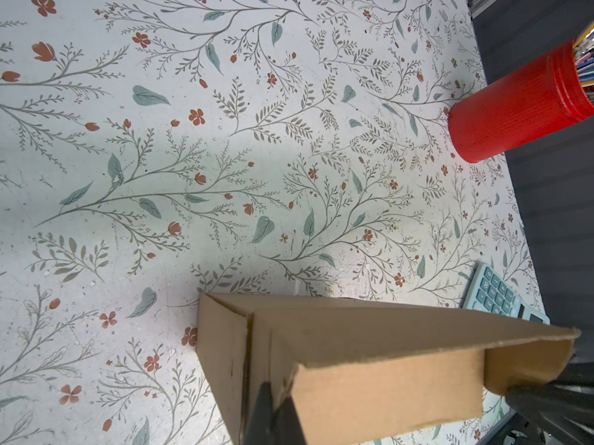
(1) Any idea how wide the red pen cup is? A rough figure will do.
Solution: 98 mm.
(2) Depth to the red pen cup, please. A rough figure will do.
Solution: 368 mm.
